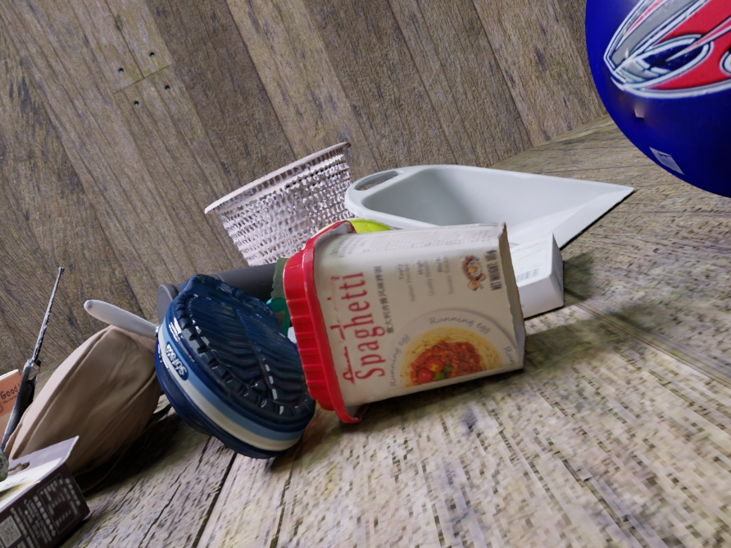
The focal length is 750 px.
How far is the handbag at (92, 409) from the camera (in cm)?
66.7
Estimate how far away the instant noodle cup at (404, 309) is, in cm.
46.3
